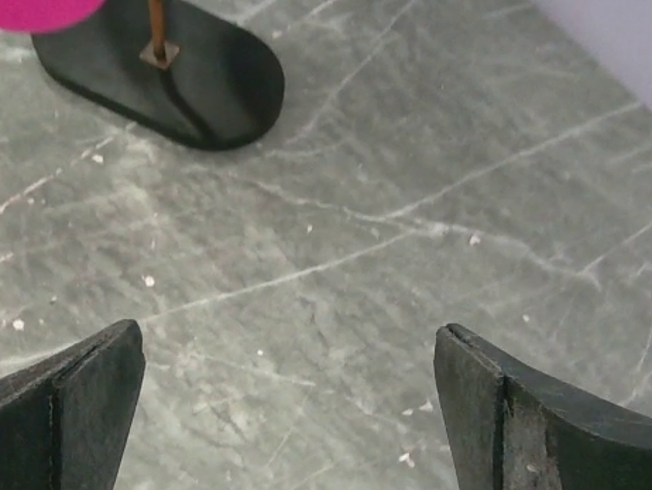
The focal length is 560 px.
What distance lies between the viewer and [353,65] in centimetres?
51.9

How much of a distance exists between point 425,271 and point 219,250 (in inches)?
6.56

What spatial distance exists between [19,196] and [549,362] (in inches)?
17.11

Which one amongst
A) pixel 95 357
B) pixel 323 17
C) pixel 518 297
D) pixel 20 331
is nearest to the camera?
pixel 95 357

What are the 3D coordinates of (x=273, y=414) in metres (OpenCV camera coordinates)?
(-0.038, 0.121, 0.391)

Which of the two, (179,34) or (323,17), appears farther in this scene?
(323,17)

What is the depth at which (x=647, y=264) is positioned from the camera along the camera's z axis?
1.631 feet

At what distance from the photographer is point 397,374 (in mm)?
419

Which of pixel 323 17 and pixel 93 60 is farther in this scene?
pixel 323 17

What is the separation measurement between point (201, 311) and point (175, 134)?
14.7 cm

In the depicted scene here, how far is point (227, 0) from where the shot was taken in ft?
1.708

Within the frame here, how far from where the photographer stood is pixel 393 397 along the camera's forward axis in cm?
41.2

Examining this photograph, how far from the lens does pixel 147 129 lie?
17.97 inches

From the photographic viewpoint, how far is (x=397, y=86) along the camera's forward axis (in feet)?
1.703

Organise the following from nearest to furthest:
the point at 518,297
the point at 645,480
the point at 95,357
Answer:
the point at 645,480
the point at 95,357
the point at 518,297

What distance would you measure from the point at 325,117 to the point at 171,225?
0.165 meters

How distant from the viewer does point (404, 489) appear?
389 millimetres

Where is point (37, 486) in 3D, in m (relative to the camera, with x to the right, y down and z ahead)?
(-0.047, 0.039, 0.087)

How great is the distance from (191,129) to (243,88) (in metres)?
0.058

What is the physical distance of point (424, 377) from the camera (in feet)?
1.383

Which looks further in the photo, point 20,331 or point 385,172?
point 385,172

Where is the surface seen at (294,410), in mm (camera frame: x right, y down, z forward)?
(-23, 119, 395)

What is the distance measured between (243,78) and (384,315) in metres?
0.230
